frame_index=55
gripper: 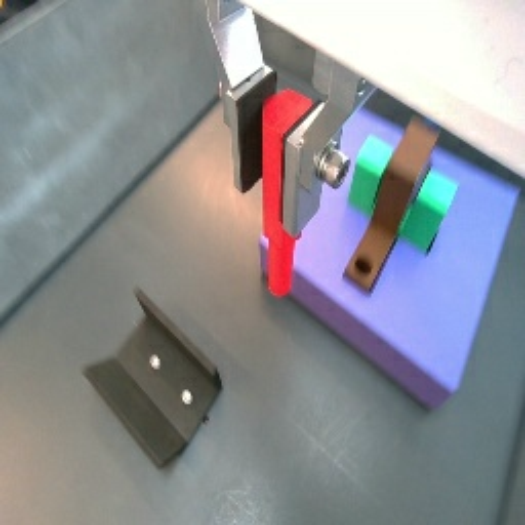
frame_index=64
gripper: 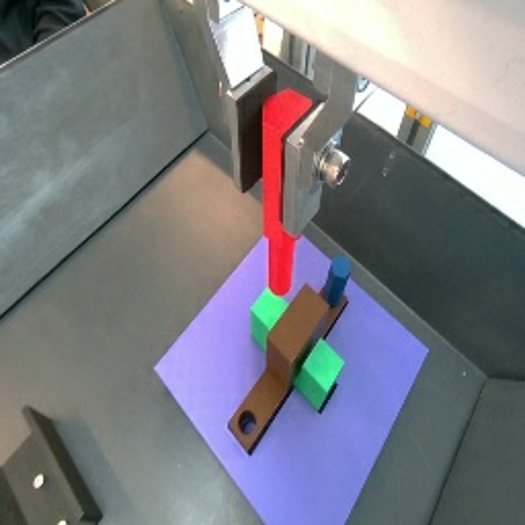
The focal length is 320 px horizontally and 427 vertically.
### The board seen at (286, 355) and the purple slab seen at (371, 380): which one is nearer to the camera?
The board.

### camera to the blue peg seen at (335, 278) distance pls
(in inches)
13.6 inches.

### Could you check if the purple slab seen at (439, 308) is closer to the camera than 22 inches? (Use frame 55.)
Yep.

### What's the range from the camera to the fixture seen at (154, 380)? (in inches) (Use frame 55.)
14.2 inches.

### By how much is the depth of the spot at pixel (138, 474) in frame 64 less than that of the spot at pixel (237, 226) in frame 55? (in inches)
3.3 inches.

